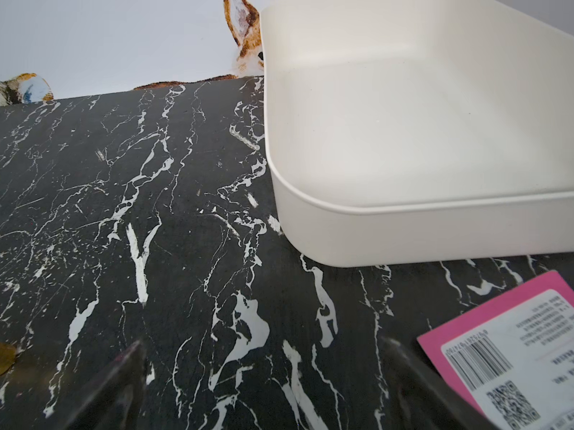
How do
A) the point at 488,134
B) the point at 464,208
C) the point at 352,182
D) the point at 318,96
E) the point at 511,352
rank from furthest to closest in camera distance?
the point at 318,96 → the point at 488,134 → the point at 352,182 → the point at 511,352 → the point at 464,208

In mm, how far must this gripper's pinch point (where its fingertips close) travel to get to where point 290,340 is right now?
67

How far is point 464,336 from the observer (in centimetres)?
15.6

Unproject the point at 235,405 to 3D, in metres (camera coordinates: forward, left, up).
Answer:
(0.136, 0.030, -0.103)

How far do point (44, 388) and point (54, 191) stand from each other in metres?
0.191

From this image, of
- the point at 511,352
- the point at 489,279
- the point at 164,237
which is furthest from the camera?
the point at 164,237

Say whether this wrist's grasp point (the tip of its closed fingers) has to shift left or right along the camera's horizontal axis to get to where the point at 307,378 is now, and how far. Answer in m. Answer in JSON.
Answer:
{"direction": "right", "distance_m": 0.020}

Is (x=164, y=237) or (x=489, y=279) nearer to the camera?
(x=489, y=279)

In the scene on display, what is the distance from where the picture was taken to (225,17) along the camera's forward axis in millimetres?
337

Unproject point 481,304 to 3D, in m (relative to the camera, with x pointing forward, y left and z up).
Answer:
(0.167, -0.124, -0.054)

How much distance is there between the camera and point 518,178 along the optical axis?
23.2cm

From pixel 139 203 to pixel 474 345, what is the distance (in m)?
0.281

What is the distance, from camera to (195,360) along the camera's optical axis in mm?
149

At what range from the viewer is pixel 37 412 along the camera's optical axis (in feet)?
0.430

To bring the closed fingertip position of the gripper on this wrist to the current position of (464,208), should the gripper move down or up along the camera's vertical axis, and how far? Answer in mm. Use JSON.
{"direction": "up", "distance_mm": 54}

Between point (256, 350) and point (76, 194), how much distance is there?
24.3 centimetres

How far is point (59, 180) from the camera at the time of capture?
249 mm

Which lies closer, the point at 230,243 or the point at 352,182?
the point at 230,243

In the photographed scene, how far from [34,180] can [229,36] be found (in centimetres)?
31.0

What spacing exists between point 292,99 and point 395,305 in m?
0.259

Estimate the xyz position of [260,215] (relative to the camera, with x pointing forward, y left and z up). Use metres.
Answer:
(0.215, 0.025, -0.001)

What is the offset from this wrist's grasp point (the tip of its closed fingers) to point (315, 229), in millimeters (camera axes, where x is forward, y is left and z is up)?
(46, -24, 44)

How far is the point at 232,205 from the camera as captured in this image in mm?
223

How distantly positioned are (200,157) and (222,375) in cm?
20.3

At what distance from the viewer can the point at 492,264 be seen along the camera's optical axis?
186 mm

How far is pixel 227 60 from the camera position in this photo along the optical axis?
375 mm

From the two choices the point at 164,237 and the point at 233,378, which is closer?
the point at 233,378
